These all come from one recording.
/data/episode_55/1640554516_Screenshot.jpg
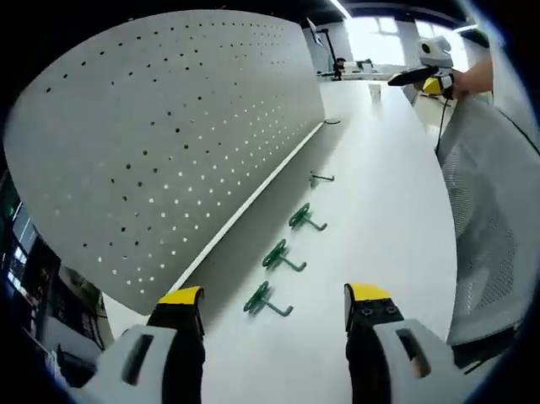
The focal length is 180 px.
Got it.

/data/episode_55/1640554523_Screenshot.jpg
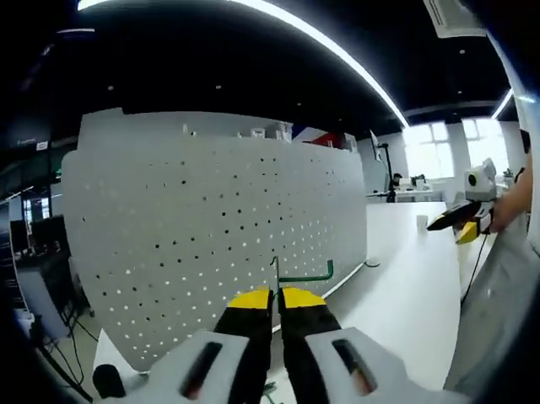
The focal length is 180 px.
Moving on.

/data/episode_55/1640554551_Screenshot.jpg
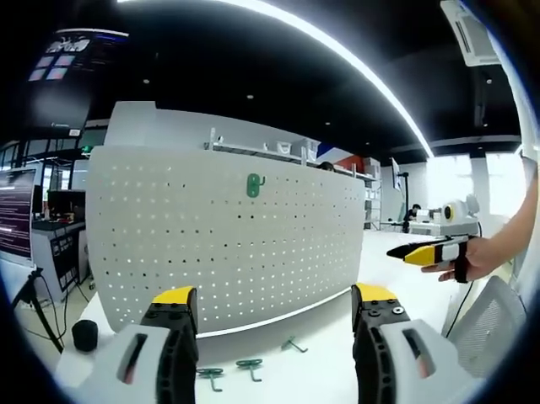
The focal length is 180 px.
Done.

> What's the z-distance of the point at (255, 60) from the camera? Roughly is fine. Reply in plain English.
About 165 cm.
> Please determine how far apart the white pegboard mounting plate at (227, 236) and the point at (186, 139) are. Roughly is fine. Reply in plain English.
I get 269 cm.
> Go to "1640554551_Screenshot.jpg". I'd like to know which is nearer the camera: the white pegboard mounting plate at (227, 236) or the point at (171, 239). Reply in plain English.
The point at (171, 239), it seems.
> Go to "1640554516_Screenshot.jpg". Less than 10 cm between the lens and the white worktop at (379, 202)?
no
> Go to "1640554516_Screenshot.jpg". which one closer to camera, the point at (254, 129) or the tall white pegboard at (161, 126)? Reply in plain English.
The tall white pegboard at (161, 126) is closer.
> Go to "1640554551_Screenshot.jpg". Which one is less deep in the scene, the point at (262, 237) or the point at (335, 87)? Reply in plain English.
The point at (262, 237) is in front.
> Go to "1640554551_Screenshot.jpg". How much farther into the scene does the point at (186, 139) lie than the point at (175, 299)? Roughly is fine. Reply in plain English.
About 234 cm.
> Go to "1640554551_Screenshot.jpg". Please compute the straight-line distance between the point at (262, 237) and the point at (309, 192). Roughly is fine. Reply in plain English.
It's about 15 cm.
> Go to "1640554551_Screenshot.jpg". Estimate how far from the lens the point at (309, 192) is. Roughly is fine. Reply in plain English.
Roughly 40 cm.
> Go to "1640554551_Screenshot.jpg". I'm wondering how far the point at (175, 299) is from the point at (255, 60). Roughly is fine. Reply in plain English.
Somewhere around 242 cm.
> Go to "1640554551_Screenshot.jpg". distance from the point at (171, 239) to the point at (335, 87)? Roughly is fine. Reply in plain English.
~282 cm
